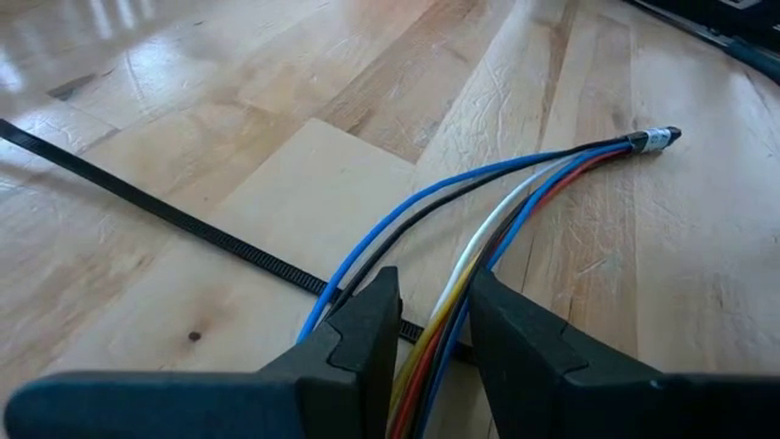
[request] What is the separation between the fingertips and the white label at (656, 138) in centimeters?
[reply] 17.8
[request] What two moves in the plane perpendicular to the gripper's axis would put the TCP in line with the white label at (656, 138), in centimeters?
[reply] right by 13.1 and up by 2.6
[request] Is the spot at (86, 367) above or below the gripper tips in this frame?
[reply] below
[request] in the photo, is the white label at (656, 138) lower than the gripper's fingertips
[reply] no
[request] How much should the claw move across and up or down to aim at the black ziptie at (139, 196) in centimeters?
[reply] left by 9.5 and up by 1.9
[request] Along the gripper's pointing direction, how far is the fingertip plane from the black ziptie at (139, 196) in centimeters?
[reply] 2.9
